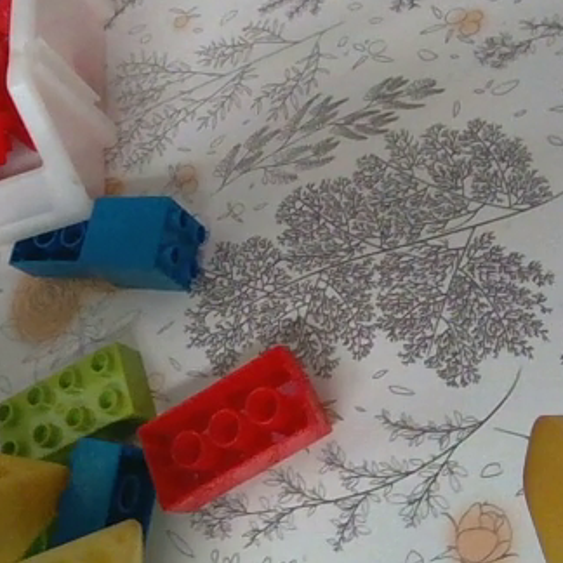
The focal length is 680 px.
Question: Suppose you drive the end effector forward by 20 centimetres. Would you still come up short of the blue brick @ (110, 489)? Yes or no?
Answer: no

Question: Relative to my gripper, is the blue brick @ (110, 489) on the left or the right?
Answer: Left, judging by the image.

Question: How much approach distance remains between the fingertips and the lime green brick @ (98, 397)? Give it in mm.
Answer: Looks like 140 millimetres.

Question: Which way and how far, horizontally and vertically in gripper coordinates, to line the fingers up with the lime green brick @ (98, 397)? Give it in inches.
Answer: Move the gripper 2.3 inches to the left and 4.4 inches down.

